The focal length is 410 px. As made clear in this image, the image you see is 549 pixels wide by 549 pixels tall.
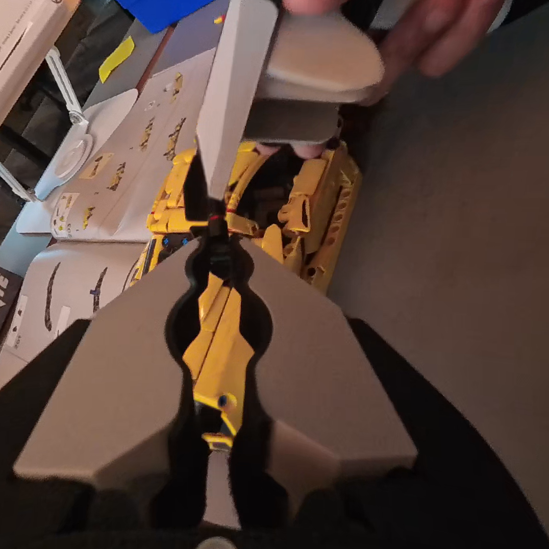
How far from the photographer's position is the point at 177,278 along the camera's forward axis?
106 mm

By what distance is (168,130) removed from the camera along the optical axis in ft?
1.39

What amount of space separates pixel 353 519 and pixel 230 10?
0.475ft

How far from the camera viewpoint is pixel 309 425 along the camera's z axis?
0.235 ft

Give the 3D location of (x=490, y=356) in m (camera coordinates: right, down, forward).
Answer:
(0.086, 0.034, 0.180)

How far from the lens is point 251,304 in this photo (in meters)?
0.11

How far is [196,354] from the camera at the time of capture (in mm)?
194

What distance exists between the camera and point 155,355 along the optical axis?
0.08 metres

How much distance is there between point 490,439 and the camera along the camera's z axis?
0.547 feet

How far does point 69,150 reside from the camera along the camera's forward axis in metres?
0.54

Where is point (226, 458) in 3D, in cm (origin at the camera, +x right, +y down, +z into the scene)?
(-2.7, 9.8, 21.6)

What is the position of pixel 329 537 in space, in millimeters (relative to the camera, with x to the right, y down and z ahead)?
(6, 33, 53)

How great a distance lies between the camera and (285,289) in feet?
0.35
